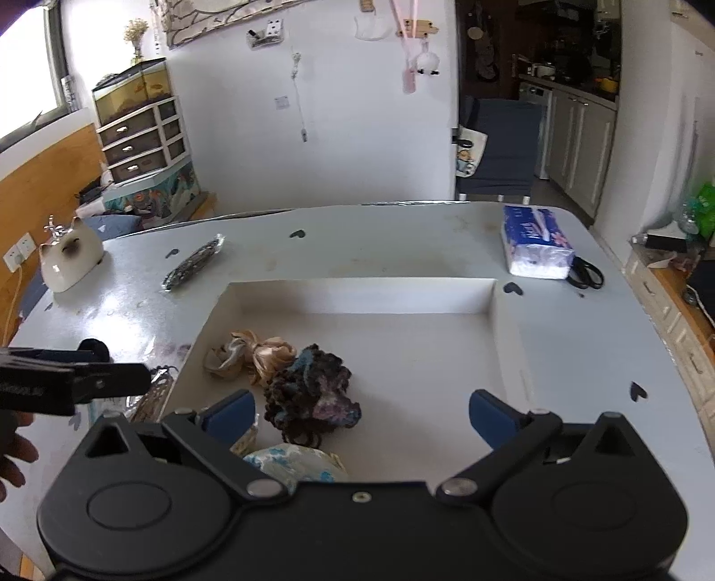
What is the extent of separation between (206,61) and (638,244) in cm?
220.5

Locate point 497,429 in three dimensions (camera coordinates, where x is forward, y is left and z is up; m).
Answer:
(0.102, -0.045, -0.041)

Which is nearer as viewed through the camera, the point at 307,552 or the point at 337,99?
the point at 307,552

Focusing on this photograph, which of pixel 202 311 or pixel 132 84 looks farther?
pixel 132 84

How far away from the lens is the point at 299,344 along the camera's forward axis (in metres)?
0.370

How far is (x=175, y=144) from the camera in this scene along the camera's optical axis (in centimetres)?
112.5

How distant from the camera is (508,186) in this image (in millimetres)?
1383

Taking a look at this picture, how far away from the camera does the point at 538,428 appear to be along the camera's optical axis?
0.077 m

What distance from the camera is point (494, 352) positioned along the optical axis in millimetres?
338

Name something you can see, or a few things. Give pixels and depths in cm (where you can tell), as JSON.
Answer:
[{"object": "bagged hair tie", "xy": [192, 264]}, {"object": "crocheted scrunchie", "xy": [309, 397], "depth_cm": 26.8}]

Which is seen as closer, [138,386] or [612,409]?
[138,386]

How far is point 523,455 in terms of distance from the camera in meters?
0.066

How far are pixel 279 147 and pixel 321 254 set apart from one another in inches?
40.06

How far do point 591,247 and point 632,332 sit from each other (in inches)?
7.55

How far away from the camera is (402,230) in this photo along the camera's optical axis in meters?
0.533

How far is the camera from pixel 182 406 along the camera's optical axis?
285 mm

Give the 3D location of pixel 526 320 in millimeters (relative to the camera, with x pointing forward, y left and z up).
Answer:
(368, -195, -12)

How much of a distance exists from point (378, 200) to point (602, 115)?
1541 millimetres
